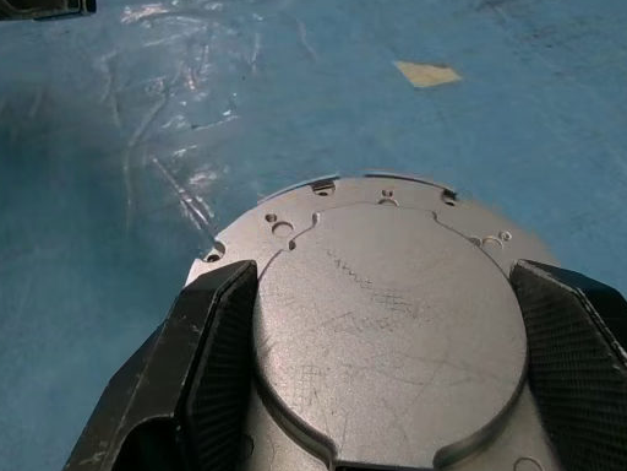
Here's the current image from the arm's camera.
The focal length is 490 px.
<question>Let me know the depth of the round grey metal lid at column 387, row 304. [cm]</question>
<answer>9.4 cm</answer>
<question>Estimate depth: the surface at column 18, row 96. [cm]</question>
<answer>26.0 cm</answer>
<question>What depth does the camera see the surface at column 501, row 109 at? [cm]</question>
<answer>22.1 cm</answer>
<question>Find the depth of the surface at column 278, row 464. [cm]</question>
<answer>7.9 cm</answer>
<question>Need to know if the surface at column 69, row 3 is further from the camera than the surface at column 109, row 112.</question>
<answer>no</answer>
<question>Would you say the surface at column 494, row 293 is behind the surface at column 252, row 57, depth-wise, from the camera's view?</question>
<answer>no</answer>
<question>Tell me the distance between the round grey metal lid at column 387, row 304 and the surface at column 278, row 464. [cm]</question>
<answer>3.5 cm</answer>
